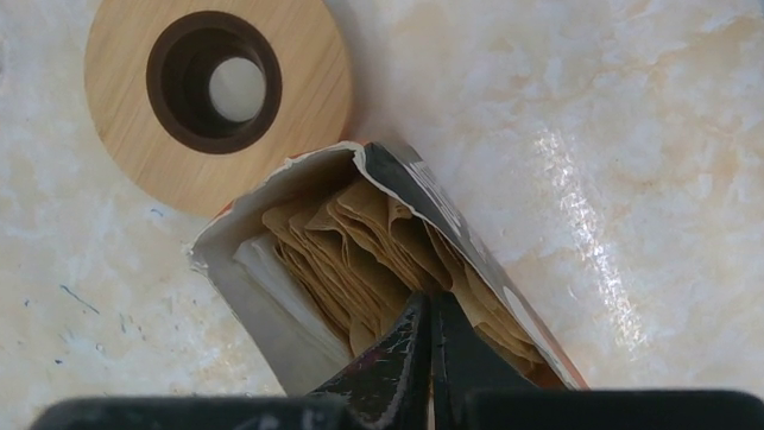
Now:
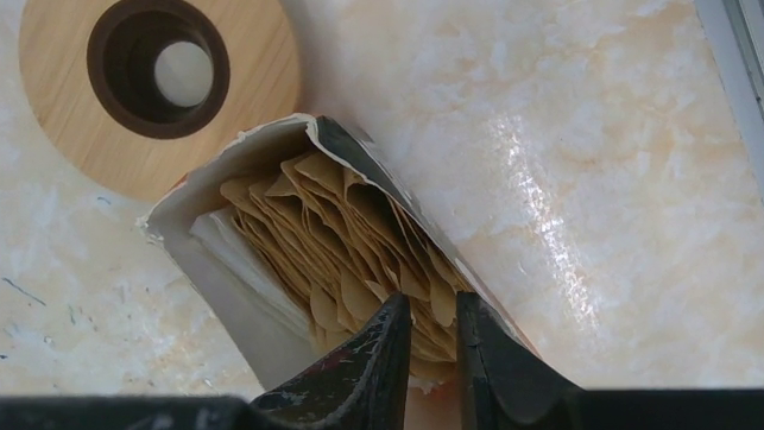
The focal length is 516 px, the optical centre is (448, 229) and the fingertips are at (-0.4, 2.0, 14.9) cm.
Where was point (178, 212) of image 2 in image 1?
[223, 237]
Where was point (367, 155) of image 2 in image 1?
[415, 181]
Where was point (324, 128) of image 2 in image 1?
[372, 156]
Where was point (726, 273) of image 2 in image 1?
out of view
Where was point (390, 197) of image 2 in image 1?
[435, 230]
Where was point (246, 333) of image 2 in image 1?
[286, 361]
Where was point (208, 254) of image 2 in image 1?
[251, 281]
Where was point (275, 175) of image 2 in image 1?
[317, 204]
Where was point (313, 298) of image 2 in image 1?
[352, 331]
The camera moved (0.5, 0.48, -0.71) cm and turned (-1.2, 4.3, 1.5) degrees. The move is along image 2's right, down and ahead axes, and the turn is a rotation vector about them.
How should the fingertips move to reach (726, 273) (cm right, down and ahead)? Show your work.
In image 1: out of view, so can't triangulate
Estimated depth ≈ 28.0 cm
Right of the camera = (x - centre x) * depth / focal length = (726 - 448) * 28.0 / 516 = 15.1 cm
Down from the camera = (y - centre y) * depth / focal length = (273 - 229) * 28.0 / 516 = 2.4 cm
Offset = (right, down, depth) - fingertips = (15.1, 2.4, 28.0) - (-0.4, 2.0, 14.9) = (15.5, 0.4, 13.1) cm
Between the fingers? no
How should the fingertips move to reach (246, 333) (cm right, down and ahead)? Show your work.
In image 1: (286, 361)
Lens distortion: small
With the camera's turn undone = (286, 361) rotated by (1.2, -4.3, -1.5) degrees = (247, 358)
Disparity in y = 358 - 333 = 25 px
Pixels from centre = 358 - 229 = 129 px
Depth = (focal length * move down - pixels from centre * move ahead) / disparity = (516 * 0.48 - 129 * (-0.71)) / 25 = (247.68 - (-91.59)) / 25 = 339.27 / 25 = 13.6 cm
Right of the camera = (x - centre x) * depth / focal length = (246 - 448) * 13.6 / 516 = -5.3 cm
Down from the camera = (y - centre y) * depth / focal length = (333 - 229) * 13.6 / 516 = 2.7 cm
Offset = (right, down, depth) - fingertips = (-5.3, 2.7, 13.6) - (-0.4, 2.0, 14.9) = (-4.9, 0.7, -1.3) cm
Between the fingers? maybe
